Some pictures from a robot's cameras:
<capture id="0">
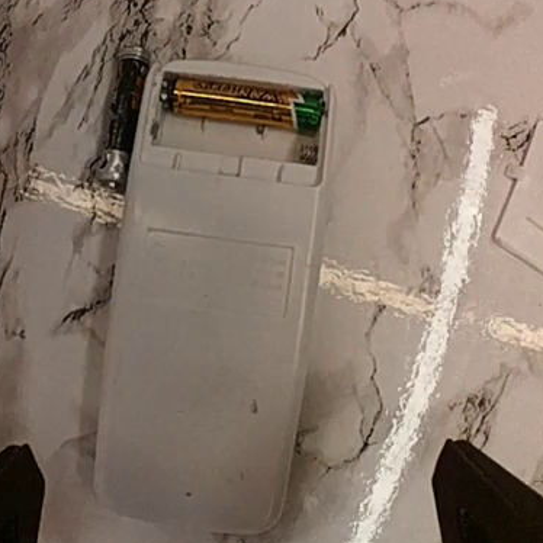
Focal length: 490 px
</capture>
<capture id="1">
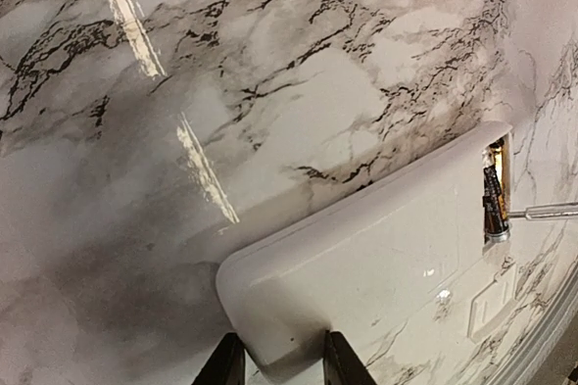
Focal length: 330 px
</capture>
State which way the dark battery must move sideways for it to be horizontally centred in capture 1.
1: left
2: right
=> 1
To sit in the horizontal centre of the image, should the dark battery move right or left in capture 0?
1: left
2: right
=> 2
